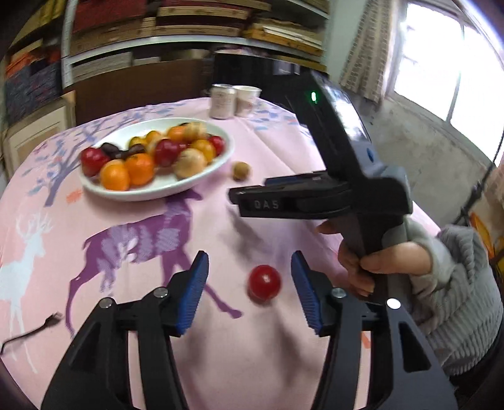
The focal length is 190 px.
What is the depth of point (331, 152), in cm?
10.9
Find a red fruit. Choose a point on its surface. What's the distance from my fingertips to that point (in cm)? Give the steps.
Where the fingertips would meet: pixel (248, 258), depth ≈ 13.1 cm
Red fruit: pixel (265, 281), depth ≈ 15.2 cm
Ahead = object depth − fingertip depth = 15.2 − 13.1 = 2.1 cm
Right of the fingertips ≈ 1.4 cm
Down from the fingertips ≈ 2.6 cm
Distance = √(ahead² + right² + down²) = √(2.1² + 1.4² + 2.6²) = 3.6 cm
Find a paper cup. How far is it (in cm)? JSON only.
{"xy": [247, 94], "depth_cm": 45.3}
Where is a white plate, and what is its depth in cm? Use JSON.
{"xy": [167, 188], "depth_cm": 19.7}
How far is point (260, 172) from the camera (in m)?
0.301
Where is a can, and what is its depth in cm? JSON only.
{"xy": [223, 94], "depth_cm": 42.3}
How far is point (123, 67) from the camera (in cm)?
72.7
